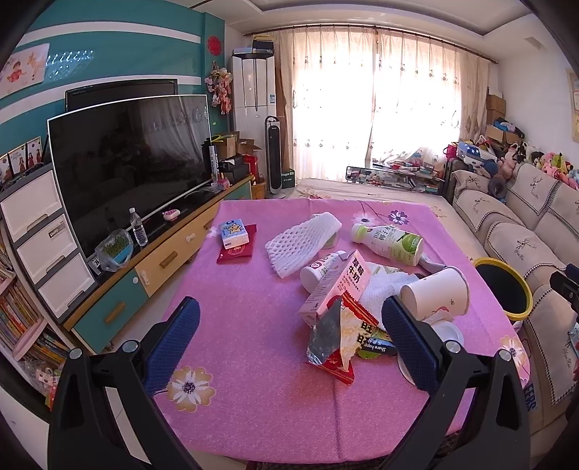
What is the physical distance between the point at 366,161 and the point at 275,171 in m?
1.24

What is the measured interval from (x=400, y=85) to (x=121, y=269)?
10.690 feet

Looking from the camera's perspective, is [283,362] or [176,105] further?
[176,105]

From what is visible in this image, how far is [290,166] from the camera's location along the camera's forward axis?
9.374ft

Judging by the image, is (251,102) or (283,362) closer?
(283,362)

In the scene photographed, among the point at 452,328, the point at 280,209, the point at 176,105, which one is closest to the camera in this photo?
the point at 452,328

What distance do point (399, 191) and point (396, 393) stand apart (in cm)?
249.1

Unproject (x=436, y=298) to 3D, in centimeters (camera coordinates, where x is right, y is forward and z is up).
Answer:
(18.2, 21.9, -7.4)

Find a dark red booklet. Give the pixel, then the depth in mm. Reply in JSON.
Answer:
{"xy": [241, 253], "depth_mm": 429}

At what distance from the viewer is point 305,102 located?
2511 mm

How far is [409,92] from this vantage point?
2.03 m

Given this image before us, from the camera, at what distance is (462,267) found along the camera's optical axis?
36.4cm

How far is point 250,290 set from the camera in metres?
0.35

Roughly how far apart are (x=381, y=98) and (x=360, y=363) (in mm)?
2967

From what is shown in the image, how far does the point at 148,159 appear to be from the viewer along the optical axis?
50.80 inches

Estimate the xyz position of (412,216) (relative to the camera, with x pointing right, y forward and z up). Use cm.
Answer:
(34.4, 54.2, 5.9)

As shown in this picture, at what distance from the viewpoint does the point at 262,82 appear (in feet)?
6.90

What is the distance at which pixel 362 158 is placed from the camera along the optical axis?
8.879 ft
